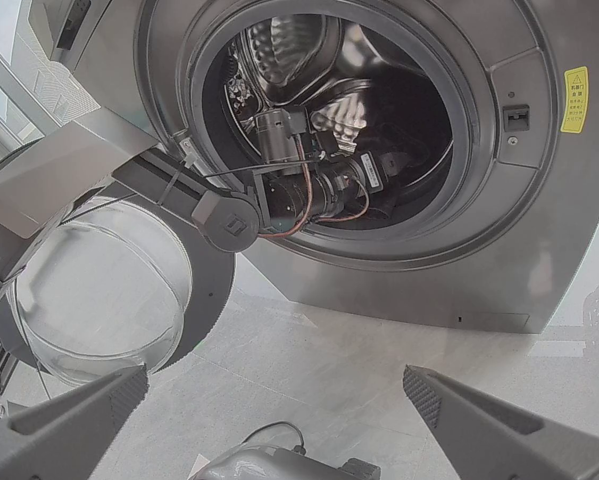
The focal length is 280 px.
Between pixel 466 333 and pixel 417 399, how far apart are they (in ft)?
1.71

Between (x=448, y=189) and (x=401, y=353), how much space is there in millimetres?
412

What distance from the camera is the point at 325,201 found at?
29.8 centimetres

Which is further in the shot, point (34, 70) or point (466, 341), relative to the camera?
point (34, 70)

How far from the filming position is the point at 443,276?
38.3cm

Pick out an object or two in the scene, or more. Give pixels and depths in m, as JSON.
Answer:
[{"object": "open door", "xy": [97, 291], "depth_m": 0.337}]

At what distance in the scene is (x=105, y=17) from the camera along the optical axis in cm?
19.8

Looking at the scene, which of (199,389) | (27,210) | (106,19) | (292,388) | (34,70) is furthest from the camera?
(34,70)

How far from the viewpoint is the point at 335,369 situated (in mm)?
592

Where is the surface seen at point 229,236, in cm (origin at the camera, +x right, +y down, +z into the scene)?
(-6.5, -0.3, 25.1)

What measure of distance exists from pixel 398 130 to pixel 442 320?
0.36m

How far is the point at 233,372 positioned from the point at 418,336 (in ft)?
1.58

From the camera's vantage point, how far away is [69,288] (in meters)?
0.31

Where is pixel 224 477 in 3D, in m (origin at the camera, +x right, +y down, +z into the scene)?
(-0.093, 0.326, 0.299)

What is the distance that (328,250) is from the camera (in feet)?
1.49

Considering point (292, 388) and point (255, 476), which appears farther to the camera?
point (292, 388)

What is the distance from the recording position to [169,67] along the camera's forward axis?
0.25 metres

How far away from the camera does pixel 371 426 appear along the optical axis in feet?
1.58
